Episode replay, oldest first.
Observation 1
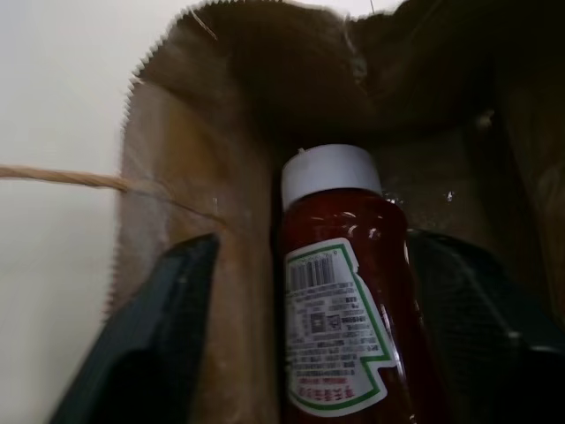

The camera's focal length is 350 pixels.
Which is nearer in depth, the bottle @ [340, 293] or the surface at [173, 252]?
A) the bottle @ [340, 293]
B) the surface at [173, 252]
B)
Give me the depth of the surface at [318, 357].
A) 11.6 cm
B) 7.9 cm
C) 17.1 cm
A)
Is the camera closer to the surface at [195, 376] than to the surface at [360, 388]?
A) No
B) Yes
B)
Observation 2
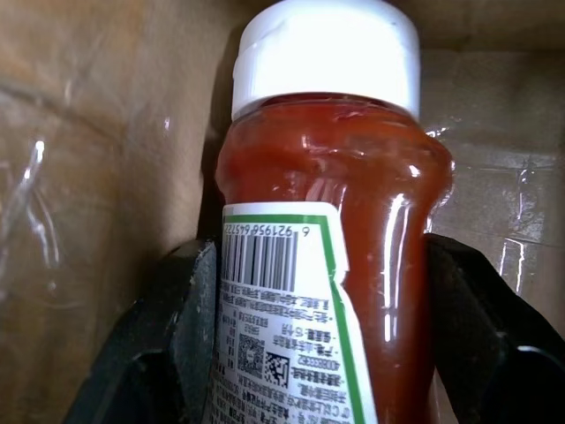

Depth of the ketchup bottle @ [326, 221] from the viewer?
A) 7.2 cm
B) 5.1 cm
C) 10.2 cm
A)
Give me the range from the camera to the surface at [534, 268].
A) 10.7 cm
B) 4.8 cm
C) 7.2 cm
A)
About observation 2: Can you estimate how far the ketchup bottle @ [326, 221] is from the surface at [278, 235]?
1.1 cm
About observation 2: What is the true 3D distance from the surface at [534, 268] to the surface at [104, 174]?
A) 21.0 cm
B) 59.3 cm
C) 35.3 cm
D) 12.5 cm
D)
